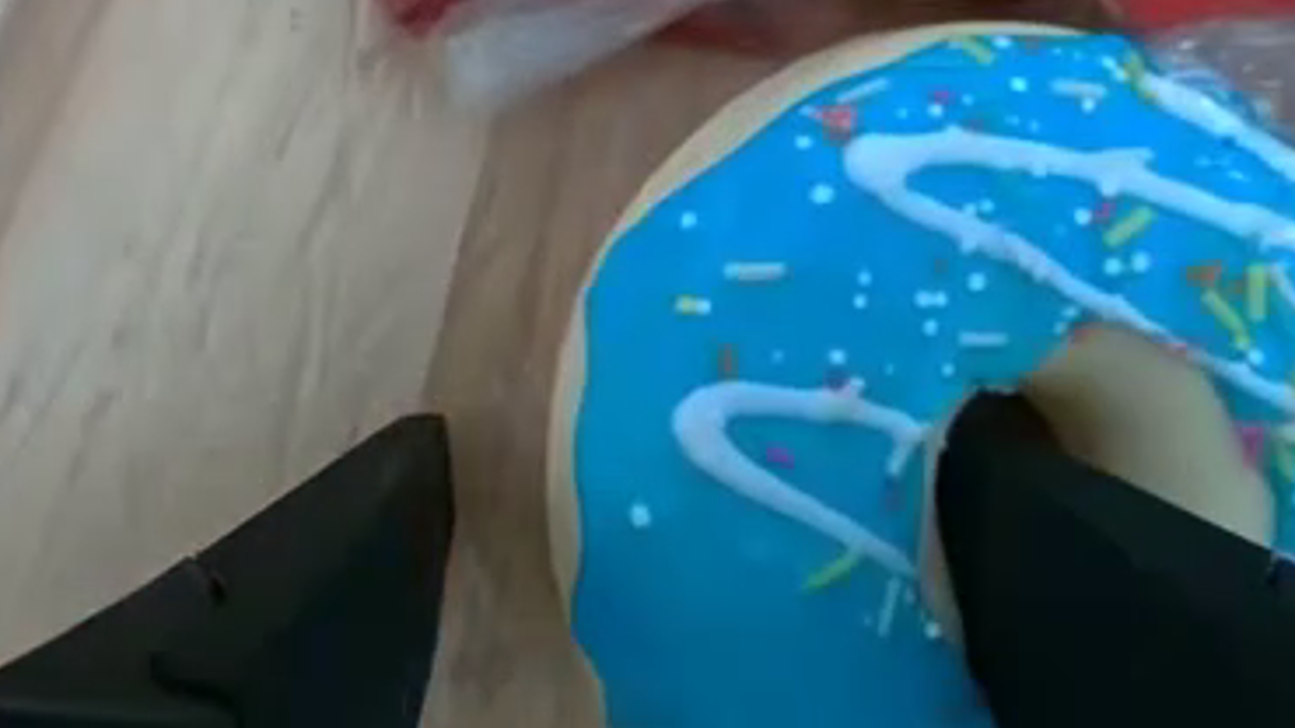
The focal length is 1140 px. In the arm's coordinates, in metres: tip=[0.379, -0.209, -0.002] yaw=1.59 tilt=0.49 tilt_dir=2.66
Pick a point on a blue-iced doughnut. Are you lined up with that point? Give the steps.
Blue-iced doughnut: at (799, 334)
Going straight down, the gripper lands at: (684, 454)
Offset right in the image ≈ 0.000 m
Offset up in the image ≈ 0.011 m
Image right, in the arm's axes = (cos(yaw), sin(yaw)) = (cos(1.59), sin(1.59)) = (-0.019, 1.000)
Image up, in the arm's axes = (-sin(yaw), cos(yaw)) = (-1.000, -0.019)
Move = offset right * image right + offset up * image up = 0.000 * (-0.019, 1.000) + 0.011 * (-1.000, -0.019) = (-0.011, 0.000) m
Goal = tip + move = (0.379, -0.209) + (-0.011, 0.000) = (0.368, -0.209) m
Distance to move = sqrt((-0.011)^2 + 0.000^2) = 0.011 m
Lined up (within 0.02 m)? 0.011 < 0.02, so yes
